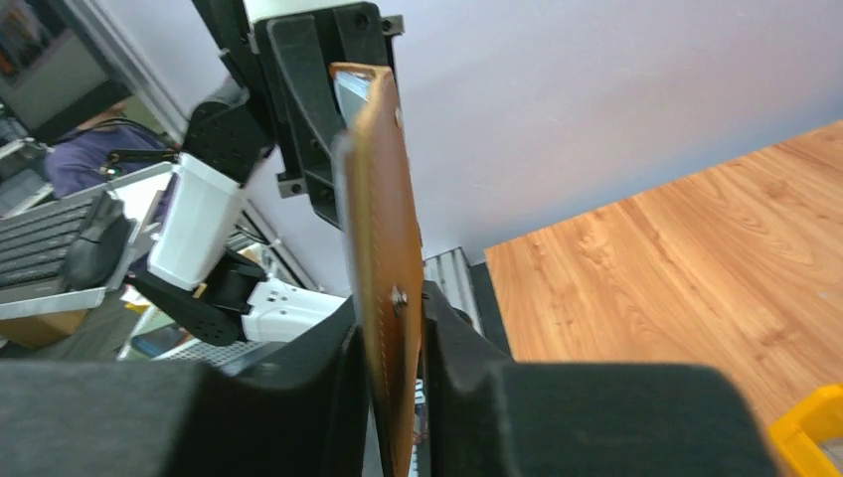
side-to-side offset of the yellow bin at 809,426 from fingertips
Give it in metres.

About 0.339 metres to the right, I think.

How far forward must the end effector still travel before its fingertips draw even with the yellow bin at 809,426, in metres?

Approx. 0.030 metres.

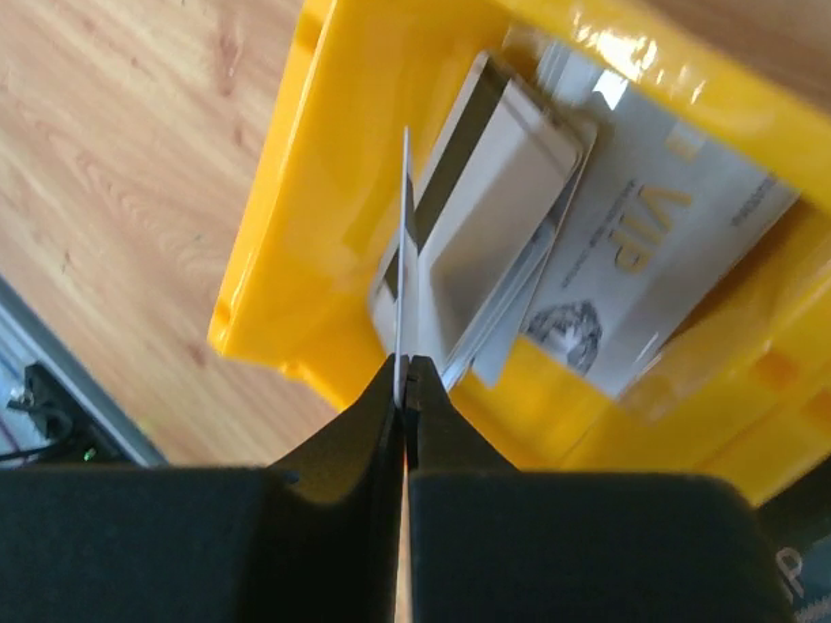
side-to-side offset of the yellow bin at 395,27 from fingertips
Give it in metres.

About 0.003 metres to the left, I think.

How far forward must the end effector still travel before its fingertips draw even with the yellow bin at 395,27, in metres?

Approx. 0.049 metres.

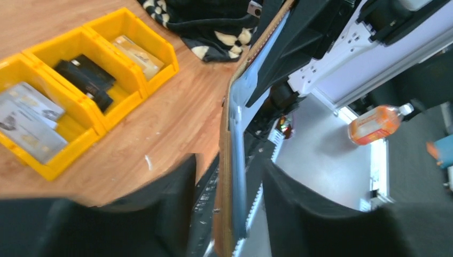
side-to-side offset of the yellow plastic three-compartment bin at 79,128 from fingertips
Give it in metres.

About 0.291 metres to the left, I think.

How far forward must the end effector still travel before its fingertips draw even with the yellow plastic three-compartment bin at 79,128, in metres?

Approx. 0.197 metres.

